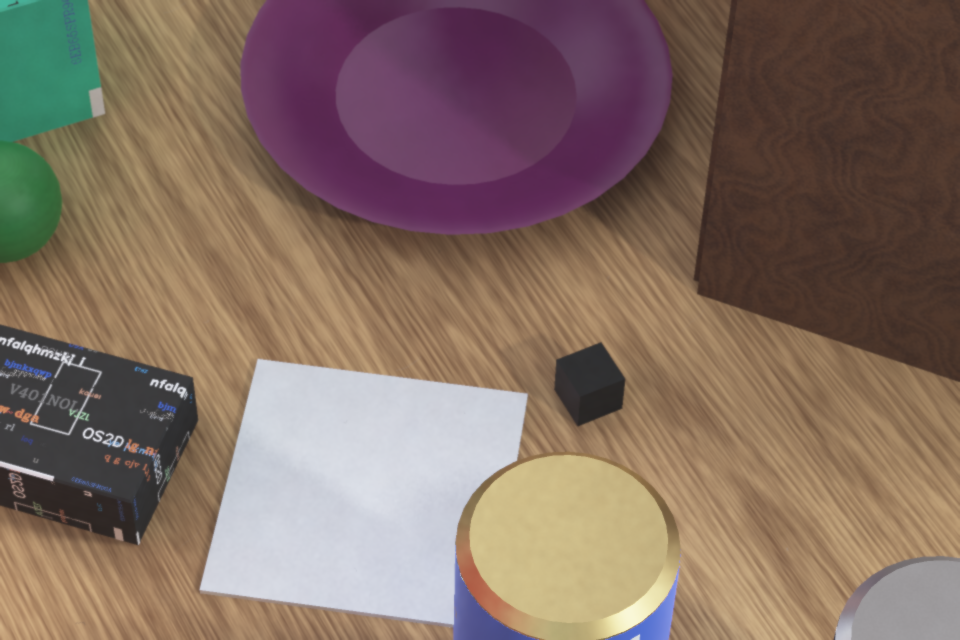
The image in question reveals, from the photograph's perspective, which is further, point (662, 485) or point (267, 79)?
point (267, 79)

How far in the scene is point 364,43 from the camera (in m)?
1.012

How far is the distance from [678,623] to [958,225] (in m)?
0.166

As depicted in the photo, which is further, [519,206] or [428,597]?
[519,206]

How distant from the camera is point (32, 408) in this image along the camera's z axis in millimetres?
869

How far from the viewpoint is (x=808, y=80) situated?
2.730 ft

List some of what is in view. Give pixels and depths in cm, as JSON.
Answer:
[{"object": "block", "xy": [589, 384], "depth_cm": 89.1}]

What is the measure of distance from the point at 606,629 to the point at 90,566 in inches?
8.94

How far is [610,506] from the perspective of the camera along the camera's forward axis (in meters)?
0.735

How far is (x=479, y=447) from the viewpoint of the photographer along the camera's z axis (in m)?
0.893

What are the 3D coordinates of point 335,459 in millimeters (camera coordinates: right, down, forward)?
(-51, 50, 889)

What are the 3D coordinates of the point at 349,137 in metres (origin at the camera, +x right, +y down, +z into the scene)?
(-0.051, -0.072, 0.980)

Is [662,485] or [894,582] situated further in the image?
[662,485]

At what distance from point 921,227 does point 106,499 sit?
0.968 feet

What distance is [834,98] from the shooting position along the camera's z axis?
0.833m

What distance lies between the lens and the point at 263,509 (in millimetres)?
875

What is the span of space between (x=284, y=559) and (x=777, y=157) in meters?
0.220

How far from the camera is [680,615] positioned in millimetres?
855
